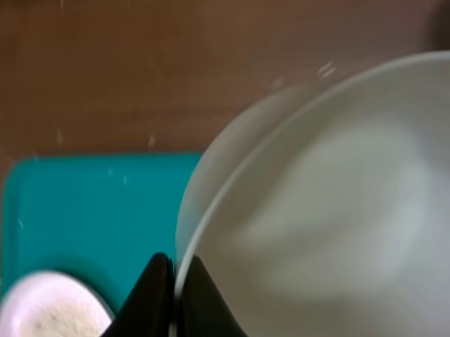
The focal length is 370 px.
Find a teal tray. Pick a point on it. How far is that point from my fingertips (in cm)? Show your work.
Where the fingertips would meet: at (173, 274), depth ≈ 9.5 cm
Teal tray: at (91, 207), depth ≈ 41.6 cm
Forward = object depth - fingertip depth = 41.6 - 9.5 = 32.1 cm
Right of the fingertips ≈ -9.4 cm
Down from the fingertips ≈ 4.2 cm
Straight-line distance = √(forward² + right² + down²) = √(32.1² + (-9.4)² + 4.2²) = 33.7 cm
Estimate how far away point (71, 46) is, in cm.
45.3
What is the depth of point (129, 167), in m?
0.398
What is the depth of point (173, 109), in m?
0.385
